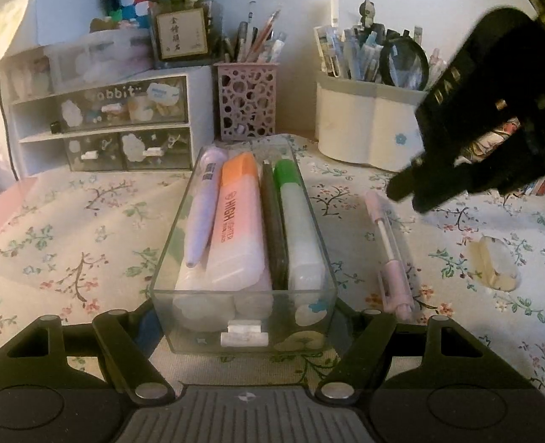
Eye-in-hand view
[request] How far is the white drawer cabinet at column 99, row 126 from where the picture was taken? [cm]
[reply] 26.5 cm
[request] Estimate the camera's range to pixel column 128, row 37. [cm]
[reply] 25.1 cm
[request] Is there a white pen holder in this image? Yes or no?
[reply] yes
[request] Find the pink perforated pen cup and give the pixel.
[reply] column 245, row 103
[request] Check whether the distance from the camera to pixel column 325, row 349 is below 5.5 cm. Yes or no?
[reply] no
